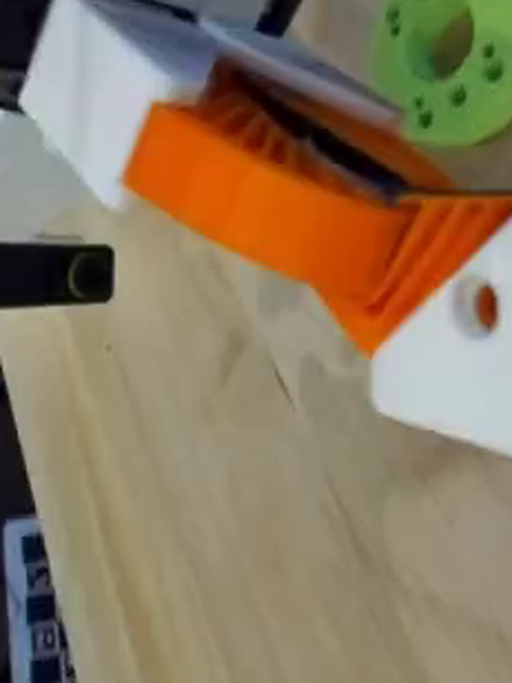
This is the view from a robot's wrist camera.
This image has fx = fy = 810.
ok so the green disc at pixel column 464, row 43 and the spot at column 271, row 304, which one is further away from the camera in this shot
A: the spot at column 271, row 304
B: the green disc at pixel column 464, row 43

A

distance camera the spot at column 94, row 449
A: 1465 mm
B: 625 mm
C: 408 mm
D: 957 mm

B

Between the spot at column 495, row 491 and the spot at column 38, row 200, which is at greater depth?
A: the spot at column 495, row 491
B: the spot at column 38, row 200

A

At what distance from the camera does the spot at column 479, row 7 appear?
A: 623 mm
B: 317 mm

B

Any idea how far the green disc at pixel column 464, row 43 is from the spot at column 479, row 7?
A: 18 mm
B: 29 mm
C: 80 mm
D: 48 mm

B

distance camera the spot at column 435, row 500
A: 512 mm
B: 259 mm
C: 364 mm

C

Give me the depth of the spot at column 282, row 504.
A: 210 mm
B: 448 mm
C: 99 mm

B

